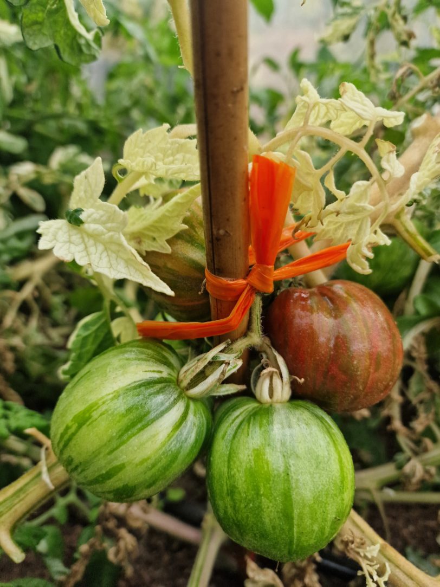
Edge to edge, the green striped tomato at [279, 477] spans 5.6 centimeters.
Side to side, the width of the tomato cluster at [244, 434] is about 13.6 centimeters.
The physical width of the dark red tomato at [336, 343] comes out to 6.0 centimeters.
In this image, the depth of the green leaf at [158, 221] is roughly 28.4 centimeters.
